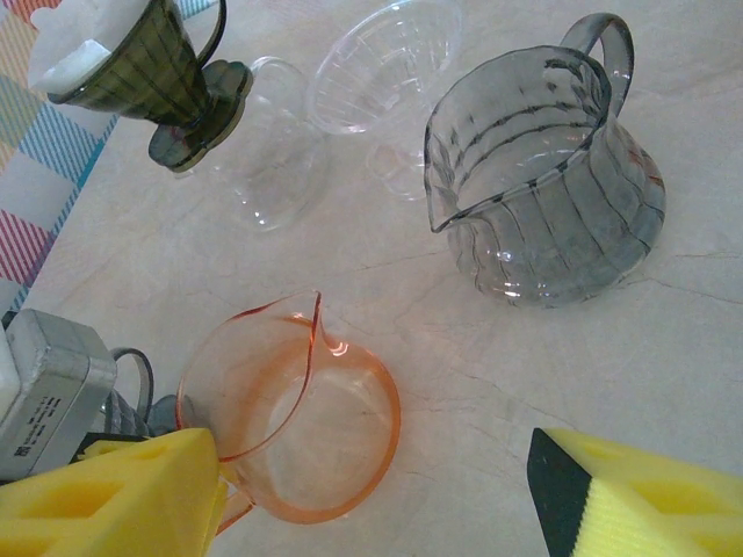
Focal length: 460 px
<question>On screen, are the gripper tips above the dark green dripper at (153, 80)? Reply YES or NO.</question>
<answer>NO</answer>
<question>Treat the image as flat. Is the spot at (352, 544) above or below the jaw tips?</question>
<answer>below</answer>
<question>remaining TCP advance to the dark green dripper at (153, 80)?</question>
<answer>8.8 in</answer>
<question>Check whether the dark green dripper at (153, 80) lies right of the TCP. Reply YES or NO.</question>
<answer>NO</answer>
